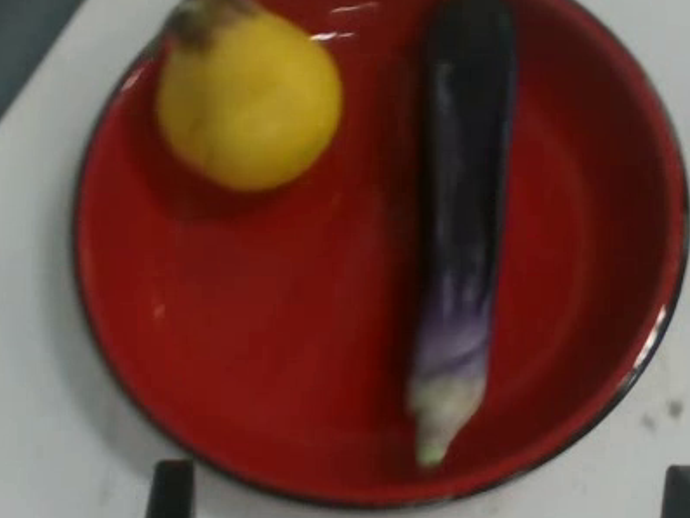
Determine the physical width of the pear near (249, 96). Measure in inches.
Around 3.1 in
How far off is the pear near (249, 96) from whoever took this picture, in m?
Around 0.409 m
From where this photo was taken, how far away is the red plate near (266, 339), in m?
Around 0.434 m
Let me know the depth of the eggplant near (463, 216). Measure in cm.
Around 40.6 cm
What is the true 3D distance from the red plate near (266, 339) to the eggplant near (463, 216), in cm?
Around 9.4 cm
